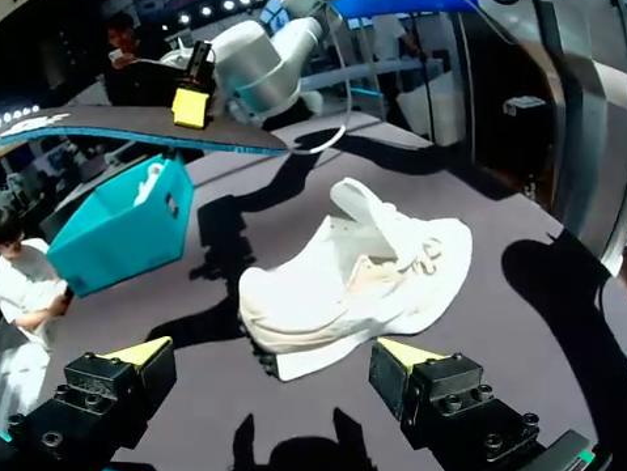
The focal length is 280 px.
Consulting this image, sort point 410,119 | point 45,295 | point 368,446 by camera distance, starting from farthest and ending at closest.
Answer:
1. point 410,119
2. point 45,295
3. point 368,446

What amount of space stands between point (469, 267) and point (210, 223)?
50.5 cm

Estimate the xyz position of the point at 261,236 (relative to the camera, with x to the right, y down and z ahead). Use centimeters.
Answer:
(-9.4, 0.1, 49.3)

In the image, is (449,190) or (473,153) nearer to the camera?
(449,190)

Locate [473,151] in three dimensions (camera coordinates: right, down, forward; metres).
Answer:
(1.218, -0.621, 1.767)

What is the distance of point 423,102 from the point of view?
1860 millimetres

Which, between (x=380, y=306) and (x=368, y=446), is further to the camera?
(x=380, y=306)

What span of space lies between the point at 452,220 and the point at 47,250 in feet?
2.42

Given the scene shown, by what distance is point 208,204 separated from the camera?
0.65 meters

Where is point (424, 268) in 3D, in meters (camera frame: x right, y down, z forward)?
(0.119, 0.035, 0.278)

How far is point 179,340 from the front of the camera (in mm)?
336

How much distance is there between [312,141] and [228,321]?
0.64 m

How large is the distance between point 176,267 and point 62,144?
568.2 cm

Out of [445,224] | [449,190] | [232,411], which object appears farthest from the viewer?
[449,190]

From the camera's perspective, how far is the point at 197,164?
3.153 ft

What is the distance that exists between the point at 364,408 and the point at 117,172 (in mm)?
2252

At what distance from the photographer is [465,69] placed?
1.41 m

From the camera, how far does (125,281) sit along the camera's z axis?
0.47m

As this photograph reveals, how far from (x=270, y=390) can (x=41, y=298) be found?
1447mm

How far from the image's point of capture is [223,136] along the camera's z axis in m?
0.18

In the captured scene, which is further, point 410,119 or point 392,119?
point 392,119

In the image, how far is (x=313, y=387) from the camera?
0.848ft

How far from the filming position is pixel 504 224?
371 mm
